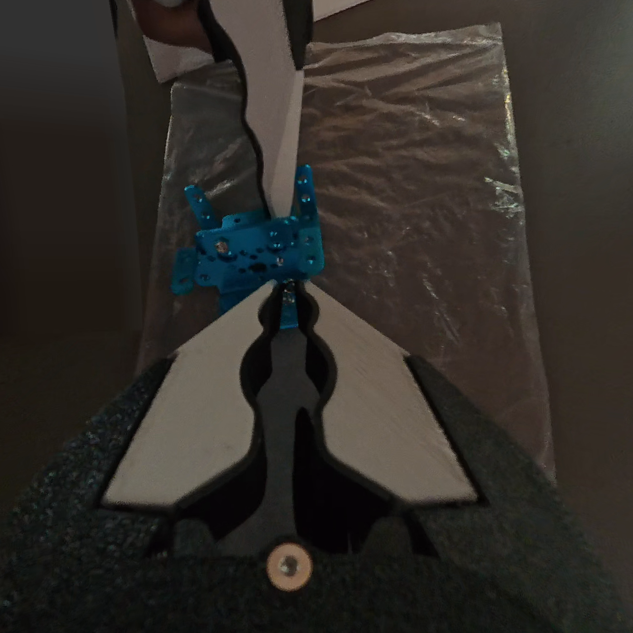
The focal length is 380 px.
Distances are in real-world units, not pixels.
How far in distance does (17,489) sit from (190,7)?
22.2 cm

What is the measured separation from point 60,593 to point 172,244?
16.3 centimetres

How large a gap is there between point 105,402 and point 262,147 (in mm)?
131

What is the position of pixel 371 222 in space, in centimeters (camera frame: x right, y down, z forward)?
(2.5, -4.5, 18.6)

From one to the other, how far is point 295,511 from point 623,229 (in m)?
0.185

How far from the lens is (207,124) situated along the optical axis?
0.682ft

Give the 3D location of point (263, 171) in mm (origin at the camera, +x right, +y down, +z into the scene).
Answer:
(-21, -56, 149)

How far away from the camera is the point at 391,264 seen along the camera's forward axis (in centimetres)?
17.9

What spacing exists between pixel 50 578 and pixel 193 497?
21mm

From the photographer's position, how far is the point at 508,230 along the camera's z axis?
0.589ft

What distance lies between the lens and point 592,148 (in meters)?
0.188

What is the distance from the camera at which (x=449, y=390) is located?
0.087 meters

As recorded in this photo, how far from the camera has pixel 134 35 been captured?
0.230 meters

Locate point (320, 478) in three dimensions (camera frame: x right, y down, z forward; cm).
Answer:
(0.1, 3.2, 7.5)

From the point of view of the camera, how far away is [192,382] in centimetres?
8.6

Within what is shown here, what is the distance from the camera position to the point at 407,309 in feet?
0.568

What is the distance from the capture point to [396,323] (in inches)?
6.75
